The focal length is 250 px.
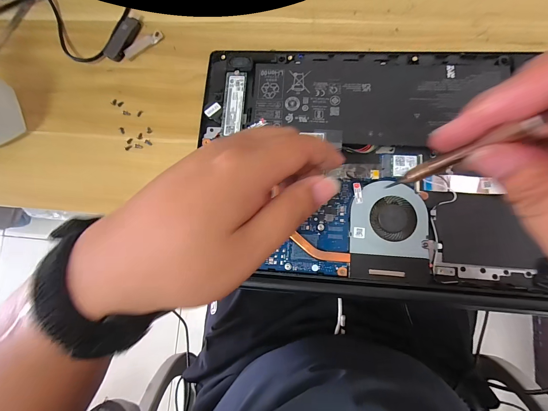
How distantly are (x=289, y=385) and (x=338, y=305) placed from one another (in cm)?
14.2

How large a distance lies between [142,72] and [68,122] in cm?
9.7

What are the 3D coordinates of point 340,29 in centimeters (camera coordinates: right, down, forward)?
(7.2, -19.2, 27.4)

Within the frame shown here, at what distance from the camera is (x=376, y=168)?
24.6cm

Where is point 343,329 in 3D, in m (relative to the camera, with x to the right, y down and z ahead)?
(0.098, 0.174, 0.354)

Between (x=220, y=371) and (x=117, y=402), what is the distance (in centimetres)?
12.5

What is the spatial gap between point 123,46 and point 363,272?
0.35 metres

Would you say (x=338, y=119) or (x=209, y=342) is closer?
(x=338, y=119)

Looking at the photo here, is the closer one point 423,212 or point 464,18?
point 423,212

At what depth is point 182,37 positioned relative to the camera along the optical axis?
0.936 ft

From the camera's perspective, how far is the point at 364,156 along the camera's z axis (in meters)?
0.25

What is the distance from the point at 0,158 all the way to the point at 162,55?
0.737 ft

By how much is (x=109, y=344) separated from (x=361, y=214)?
0.685ft

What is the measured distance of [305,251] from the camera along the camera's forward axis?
240 mm

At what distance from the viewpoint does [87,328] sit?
112 mm

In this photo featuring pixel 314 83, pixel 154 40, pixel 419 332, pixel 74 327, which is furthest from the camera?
pixel 419 332

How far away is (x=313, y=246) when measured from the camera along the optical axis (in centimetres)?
24.0

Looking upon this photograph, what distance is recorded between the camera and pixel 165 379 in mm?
408

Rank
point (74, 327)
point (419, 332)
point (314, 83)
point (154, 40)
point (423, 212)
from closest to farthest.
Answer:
point (74, 327)
point (423, 212)
point (314, 83)
point (154, 40)
point (419, 332)

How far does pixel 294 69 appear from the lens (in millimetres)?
263

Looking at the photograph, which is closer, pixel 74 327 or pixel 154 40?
pixel 74 327

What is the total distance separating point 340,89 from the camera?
0.841ft

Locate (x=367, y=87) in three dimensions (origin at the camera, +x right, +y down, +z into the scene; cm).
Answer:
(9.4, -12.0, 25.4)
